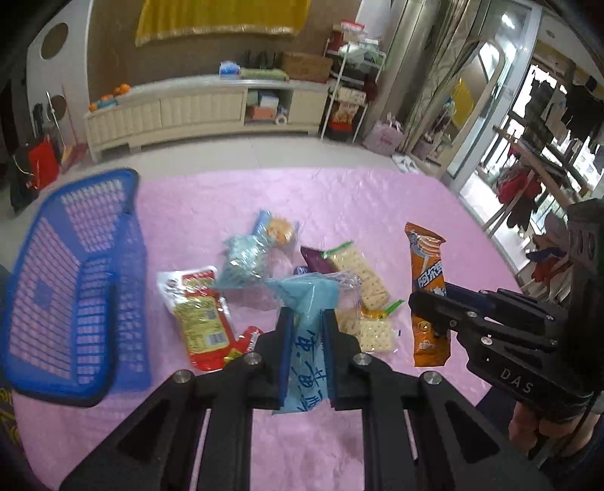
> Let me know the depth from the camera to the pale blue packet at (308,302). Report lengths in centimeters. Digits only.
11.7
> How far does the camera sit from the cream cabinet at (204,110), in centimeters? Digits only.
115.2
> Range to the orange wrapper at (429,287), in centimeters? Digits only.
14.2
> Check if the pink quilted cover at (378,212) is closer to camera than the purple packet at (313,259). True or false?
false
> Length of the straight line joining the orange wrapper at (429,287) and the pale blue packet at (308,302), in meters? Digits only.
0.088
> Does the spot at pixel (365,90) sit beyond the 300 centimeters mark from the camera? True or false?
false
